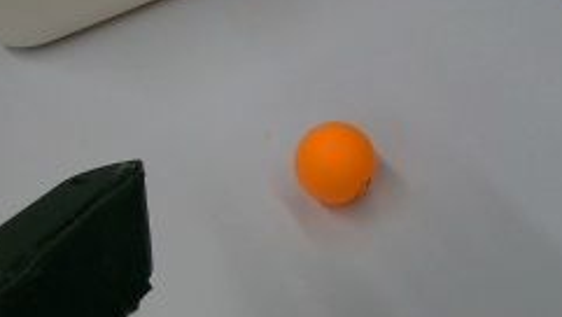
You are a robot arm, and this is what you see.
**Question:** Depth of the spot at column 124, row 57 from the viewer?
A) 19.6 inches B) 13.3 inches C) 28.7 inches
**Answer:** B

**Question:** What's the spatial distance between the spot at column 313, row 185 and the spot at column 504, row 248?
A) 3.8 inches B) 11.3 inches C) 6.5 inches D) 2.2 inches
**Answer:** A

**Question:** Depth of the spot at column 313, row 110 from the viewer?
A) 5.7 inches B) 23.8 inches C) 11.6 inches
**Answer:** C

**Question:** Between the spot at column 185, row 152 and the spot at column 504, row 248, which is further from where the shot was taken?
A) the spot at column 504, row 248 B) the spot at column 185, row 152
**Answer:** B

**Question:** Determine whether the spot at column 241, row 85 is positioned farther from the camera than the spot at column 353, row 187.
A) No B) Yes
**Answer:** B

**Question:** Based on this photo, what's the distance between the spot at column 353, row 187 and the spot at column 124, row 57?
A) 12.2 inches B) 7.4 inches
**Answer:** B

